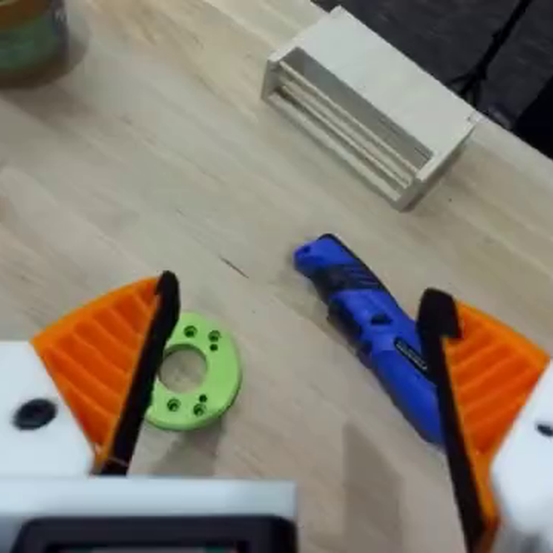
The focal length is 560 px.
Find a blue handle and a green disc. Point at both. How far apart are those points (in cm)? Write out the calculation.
Blue handle: pixel (366, 314), depth ≈ 44.6 cm
Green disc: pixel (182, 409), depth ≈ 41.1 cm
Difference in the image plane ≈ 15.5 cm
Depth difference = 44.6 - 41.1 = 3.5 cm
Straight-line distance = √(difference in the image plane² + depth difference²) = √(15.5² + 3.5²) = 15.9 cm
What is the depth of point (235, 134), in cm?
54.1
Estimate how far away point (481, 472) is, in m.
0.14
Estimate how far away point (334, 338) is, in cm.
47.5
